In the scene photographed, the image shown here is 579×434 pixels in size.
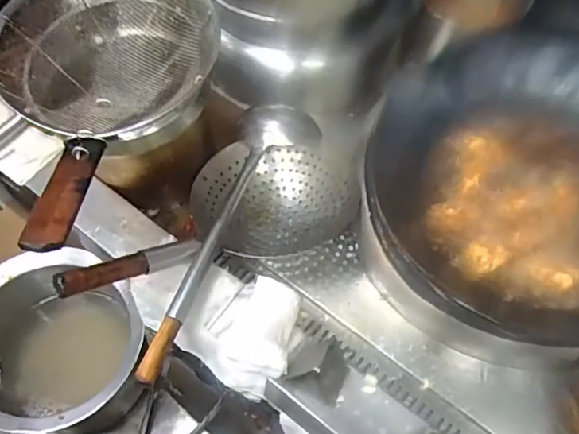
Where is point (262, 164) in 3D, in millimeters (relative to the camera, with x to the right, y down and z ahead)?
(-42, -74, 828)

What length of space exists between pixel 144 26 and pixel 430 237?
45.9 cm

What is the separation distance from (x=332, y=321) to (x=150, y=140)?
13.50 inches

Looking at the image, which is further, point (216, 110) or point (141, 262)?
point (216, 110)

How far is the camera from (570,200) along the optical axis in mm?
718

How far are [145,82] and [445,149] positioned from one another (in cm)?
40.3

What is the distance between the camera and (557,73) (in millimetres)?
778

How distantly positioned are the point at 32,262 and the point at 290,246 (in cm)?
41.7

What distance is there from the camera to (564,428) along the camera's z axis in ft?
2.165

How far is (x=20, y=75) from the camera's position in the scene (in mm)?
659

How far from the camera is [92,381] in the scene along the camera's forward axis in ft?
3.040

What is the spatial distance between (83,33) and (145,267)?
317 mm

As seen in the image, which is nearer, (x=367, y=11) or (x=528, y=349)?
(x=528, y=349)

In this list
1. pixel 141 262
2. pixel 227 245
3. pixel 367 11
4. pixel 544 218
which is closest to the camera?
pixel 141 262

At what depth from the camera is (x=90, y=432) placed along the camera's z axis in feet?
2.721

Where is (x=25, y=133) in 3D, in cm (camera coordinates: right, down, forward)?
(-39.2, -11.9, 80.1)

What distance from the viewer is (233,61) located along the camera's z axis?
918 millimetres

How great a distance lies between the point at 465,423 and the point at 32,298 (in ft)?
2.270

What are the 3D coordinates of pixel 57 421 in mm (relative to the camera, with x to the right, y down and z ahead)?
(-311, 274, 665)

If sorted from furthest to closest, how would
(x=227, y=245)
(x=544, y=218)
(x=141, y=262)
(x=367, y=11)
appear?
1. (x=367, y=11)
2. (x=227, y=245)
3. (x=544, y=218)
4. (x=141, y=262)

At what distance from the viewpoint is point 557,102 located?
2.556 ft

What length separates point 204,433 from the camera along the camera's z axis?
859 millimetres
